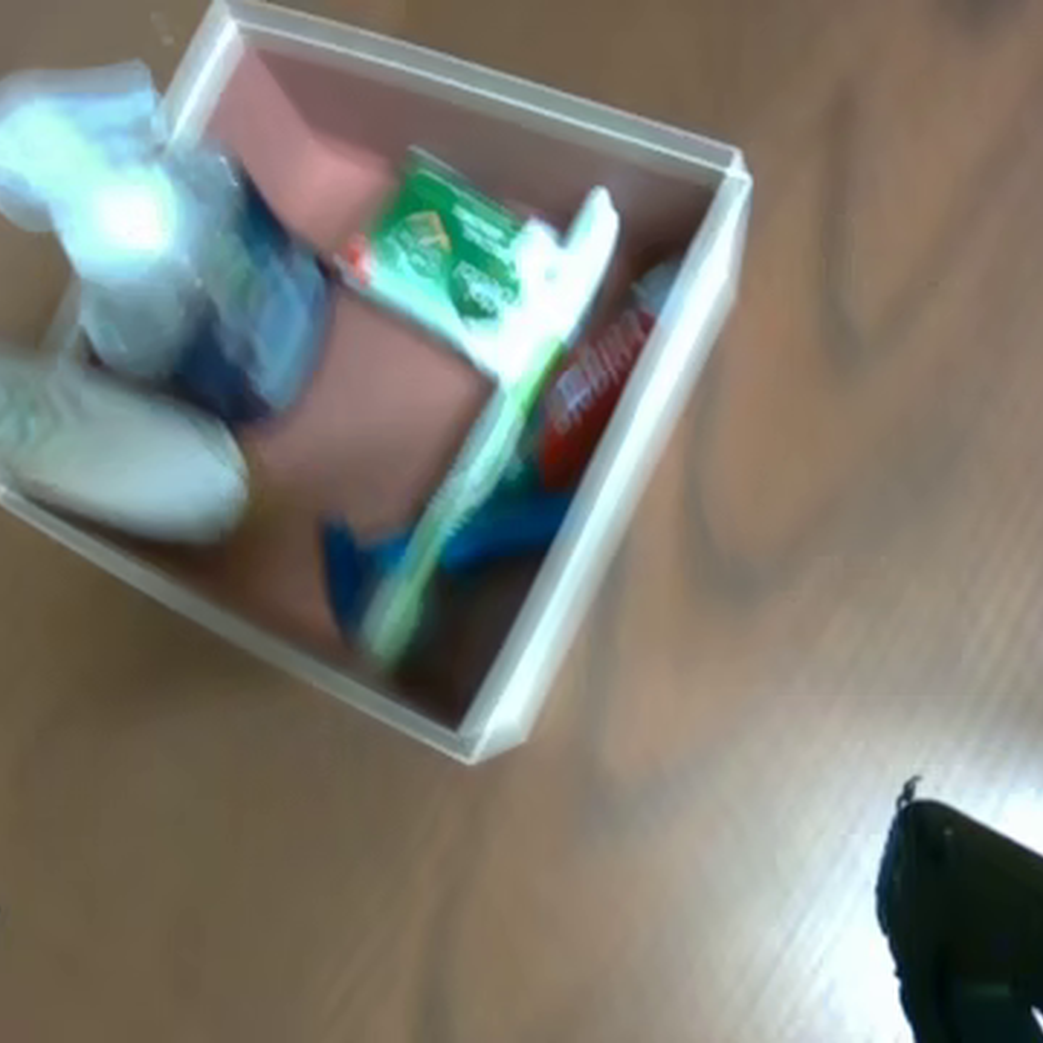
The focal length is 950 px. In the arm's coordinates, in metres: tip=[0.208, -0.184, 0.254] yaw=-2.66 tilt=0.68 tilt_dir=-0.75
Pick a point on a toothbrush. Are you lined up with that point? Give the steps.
Toothbrush: at (476, 436)
Going straight down, the gripper lands at: (593, 741)
Offset right in the image ≈ -0.042 m
Offset up in the image ≈ 0.118 m
Image right, in the arm's axes = (cos(yaw), sin(yaw)) = (cos(-2.66), sin(-2.66)) = (-0.886, -0.463)
Image up, in the arm's axes = (-sin(yaw), cos(yaw)) = (0.463, -0.886)
Move = offset right × image right + offset up × image up = -0.042 × (-0.886, -0.463) + 0.118 × (0.463, -0.886) = (0.092, -0.085) m
Goal = tip + move = (0.208, -0.184) + (0.092, -0.085) = (0.300, -0.269) m
Distance to move = √(0.092² + (-0.085)²) = 0.125 m
Lined up (within 0.02 m)? 0.125 ≥ 0.02, so no
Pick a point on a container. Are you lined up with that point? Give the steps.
Container: at (630, 462)
Going straight down, the gripper lands at: (593, 741)
Offset right in the image ≈ 0.019 m
Offset up in the image ≈ 0.090 m
Image right, in the arm's axes = (cos(yaw), sin(yaw)) = (cos(-2.66), sin(-2.66)) = (-0.886, -0.463)
Image up, in the arm's axes = (-sin(yaw), cos(yaw)) = (0.463, -0.886)
Move = offset right × image right + offset up × image up = 0.019 × (-0.886, -0.463) + 0.090 × (0.463, -0.886) = (0.025, -0.089) m
Goal = tip + move = (0.208, -0.184) + (0.025, -0.089) = (0.233, -0.273) m
Distance to move = √(0.025² + (-0.089)²) = 0.092 m
Lined up (within 0.02 m)? 0.092 ≥ 0.02, so no
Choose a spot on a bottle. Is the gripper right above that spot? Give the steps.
Bottle: at (175, 247)
Going straight down, the gripper lands at: (593, 741)
Offset right in the image ≈ -0.116 m
Offset up in the image ≈ 0.153 m
Image right, in the arm's axes = (cos(yaw), sin(yaw)) = (cos(-2.66), sin(-2.66)) = (-0.886, -0.463)
Image up, in the arm's axes = (-sin(yaw), cos(yaw)) = (0.463, -0.886)
Move = offset right × image right + offset up × image up = -0.116 × (-0.886, -0.463) + 0.153 × (0.463, -0.886) = (0.174, -0.082) m
Goal = tip + move = (0.208, -0.184) + (0.174, -0.082) = (0.382, -0.266) m
Distance to move = √(0.174² + (-0.082)²) = 0.192 m
Lined up (within 0.02 m)? 0.192 ≥ 0.02, so no
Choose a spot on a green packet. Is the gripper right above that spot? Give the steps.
Green packet: at (450, 247)
Going straight down, the gripper lands at: (593, 741)
Offset right in the image ≈ -0.046 m
Offset up in the image ≈ 0.184 m
Image right, in the arm's axes = (cos(yaw), sin(yaw)) = (cos(-2.66), sin(-2.66)) = (-0.886, -0.463)
Image up, in the arm's axes = (-sin(yaw), cos(yaw)) = (0.463, -0.886)
Move = offset right × image right + offset up × image up = -0.046 × (-0.886, -0.463) + 0.184 × (0.463, -0.886) = (0.126, -0.142) m
Goal = tip + move = (0.208, -0.184) + (0.126, -0.142) = (0.334, -0.326) m
Distance to move = √(0.126² + (-0.142)²) = 0.190 m
Lined up (within 0.02 m)? 0.190 ≥ 0.02, so no
